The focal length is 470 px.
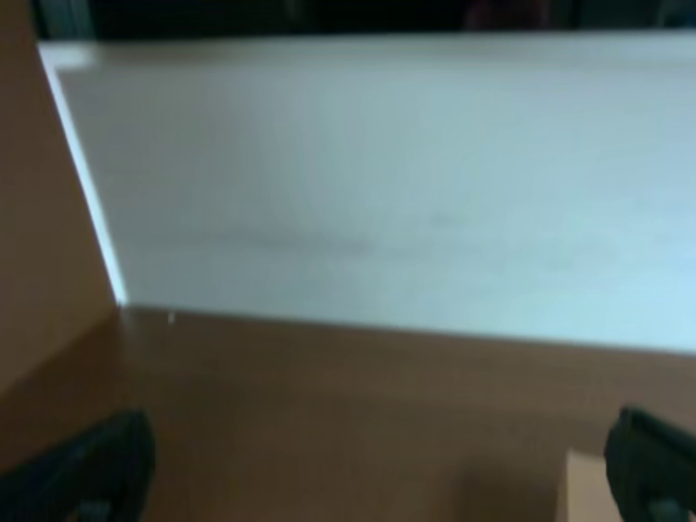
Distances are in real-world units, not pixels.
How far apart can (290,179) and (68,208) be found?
0.333 meters

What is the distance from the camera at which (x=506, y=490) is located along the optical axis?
427 millimetres

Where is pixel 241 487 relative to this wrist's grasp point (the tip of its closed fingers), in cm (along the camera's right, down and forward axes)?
(-10.8, 18.1, 36.0)

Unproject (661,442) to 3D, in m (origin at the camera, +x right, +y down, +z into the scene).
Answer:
(0.052, 0.030, 0.073)

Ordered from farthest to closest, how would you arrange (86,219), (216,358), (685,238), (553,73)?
(86,219) > (216,358) > (685,238) > (553,73)

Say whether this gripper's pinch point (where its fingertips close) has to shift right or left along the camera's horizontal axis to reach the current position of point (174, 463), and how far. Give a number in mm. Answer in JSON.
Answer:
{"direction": "left", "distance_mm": 181}

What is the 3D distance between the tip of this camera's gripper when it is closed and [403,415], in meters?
0.459

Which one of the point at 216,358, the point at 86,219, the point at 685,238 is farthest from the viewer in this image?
the point at 86,219

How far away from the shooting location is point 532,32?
0.512 metres

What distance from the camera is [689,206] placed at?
524 mm

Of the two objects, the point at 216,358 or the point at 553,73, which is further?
the point at 216,358

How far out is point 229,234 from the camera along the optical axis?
2.327ft

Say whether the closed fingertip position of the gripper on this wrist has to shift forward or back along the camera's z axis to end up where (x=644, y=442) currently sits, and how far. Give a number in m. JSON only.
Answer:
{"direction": "back", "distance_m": 0.017}

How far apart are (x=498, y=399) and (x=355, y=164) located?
0.341 meters

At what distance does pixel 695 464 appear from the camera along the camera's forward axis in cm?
6.5

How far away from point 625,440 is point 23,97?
0.769 metres

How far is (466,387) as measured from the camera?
22.22 inches

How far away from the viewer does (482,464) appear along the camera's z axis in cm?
45.7

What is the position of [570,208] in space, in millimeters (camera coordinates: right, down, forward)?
(277, -66, 563)

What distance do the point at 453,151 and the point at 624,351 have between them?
35.7 cm

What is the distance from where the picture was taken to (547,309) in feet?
2.054

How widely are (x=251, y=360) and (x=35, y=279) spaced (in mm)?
307

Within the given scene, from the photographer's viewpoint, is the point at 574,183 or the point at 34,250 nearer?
the point at 574,183

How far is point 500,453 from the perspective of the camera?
1.538 ft

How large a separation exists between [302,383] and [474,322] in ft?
0.842

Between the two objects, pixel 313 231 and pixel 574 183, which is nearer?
pixel 574 183

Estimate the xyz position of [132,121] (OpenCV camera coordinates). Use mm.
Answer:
(-295, -193, 674)
